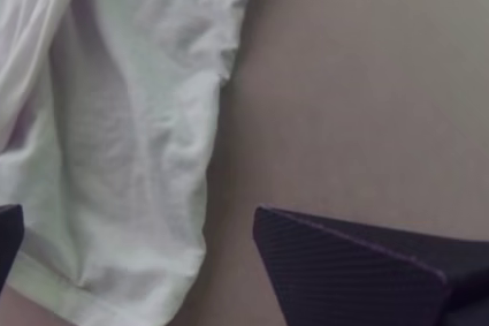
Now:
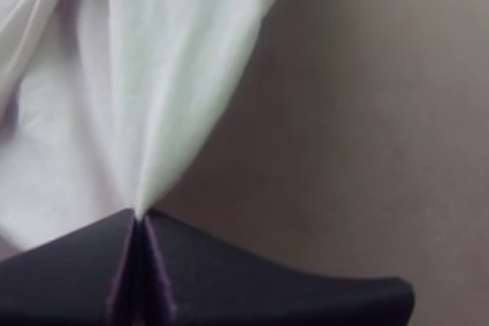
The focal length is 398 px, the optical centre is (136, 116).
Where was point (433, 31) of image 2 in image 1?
[471, 186]
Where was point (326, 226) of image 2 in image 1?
out of view
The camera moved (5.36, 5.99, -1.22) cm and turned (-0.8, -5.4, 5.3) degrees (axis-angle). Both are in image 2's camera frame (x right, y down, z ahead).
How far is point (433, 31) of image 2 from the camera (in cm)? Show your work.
Match in image 1: (471, 186)
Lens distortion: too large to triangulate
Estimated depth ≈ 15.1 cm
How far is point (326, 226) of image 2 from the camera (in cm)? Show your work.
Match in image 1: out of view, so can't triangulate
Estimated depth ≈ 15.0 cm
